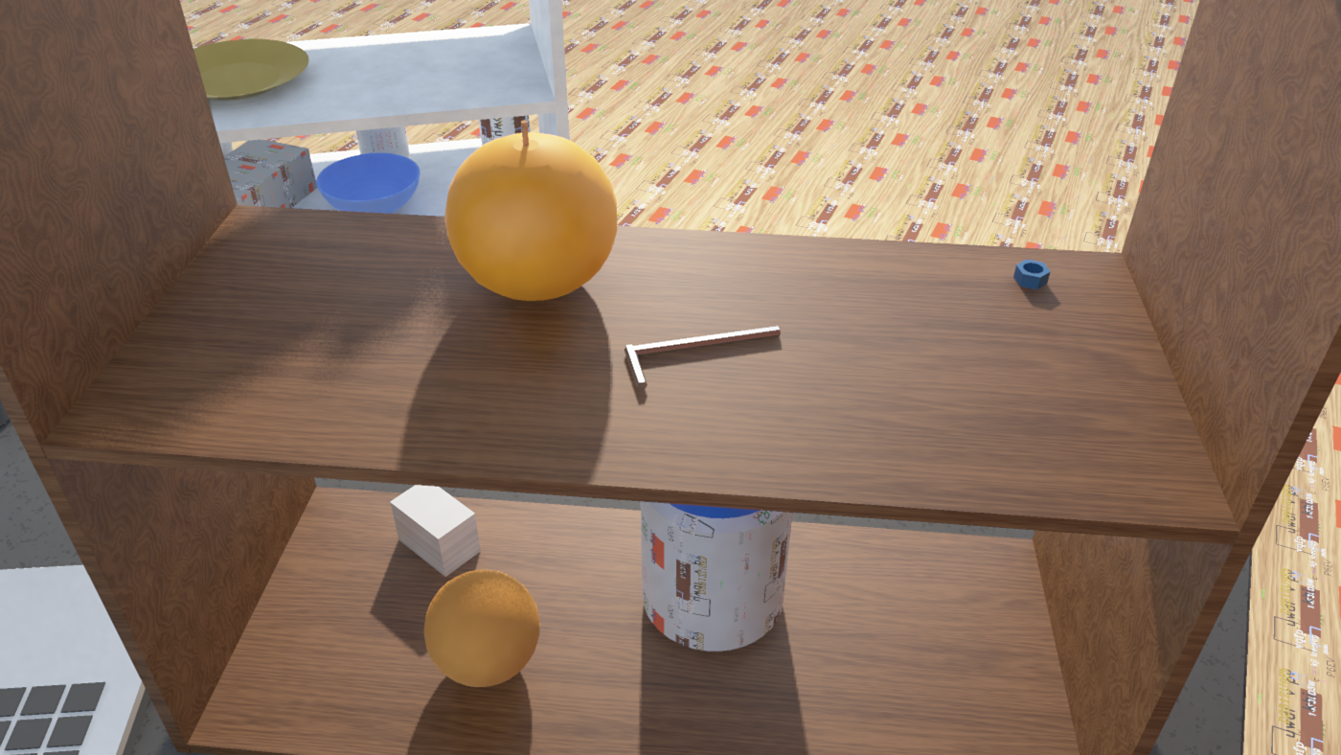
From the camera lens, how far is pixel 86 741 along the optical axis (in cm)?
51.3

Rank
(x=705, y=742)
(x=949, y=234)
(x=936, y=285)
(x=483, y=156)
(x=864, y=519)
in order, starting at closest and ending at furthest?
1. (x=483, y=156)
2. (x=936, y=285)
3. (x=705, y=742)
4. (x=864, y=519)
5. (x=949, y=234)

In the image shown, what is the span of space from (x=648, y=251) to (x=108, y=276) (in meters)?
0.226

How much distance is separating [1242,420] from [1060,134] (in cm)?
285.1

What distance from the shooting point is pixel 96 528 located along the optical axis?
17.08 inches

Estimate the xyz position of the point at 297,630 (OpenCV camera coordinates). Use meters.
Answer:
(-0.197, 0.134, 0.570)

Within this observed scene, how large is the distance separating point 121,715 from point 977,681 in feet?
1.385

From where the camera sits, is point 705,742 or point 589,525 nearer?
point 705,742

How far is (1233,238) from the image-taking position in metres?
0.384

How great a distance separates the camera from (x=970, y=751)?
1.694ft

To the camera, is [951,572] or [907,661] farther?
[951,572]

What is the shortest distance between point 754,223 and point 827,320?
2185 mm

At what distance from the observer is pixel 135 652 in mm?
473

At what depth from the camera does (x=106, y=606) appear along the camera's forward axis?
0.454 meters

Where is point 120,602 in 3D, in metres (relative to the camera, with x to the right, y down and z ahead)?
(-0.231, 0.094, 0.454)

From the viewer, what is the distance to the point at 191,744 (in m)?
0.518

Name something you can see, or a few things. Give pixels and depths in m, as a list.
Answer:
- ball [482, 628]: 0.510 m
- hex key [690, 345]: 0.440 m

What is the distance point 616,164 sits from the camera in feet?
9.337
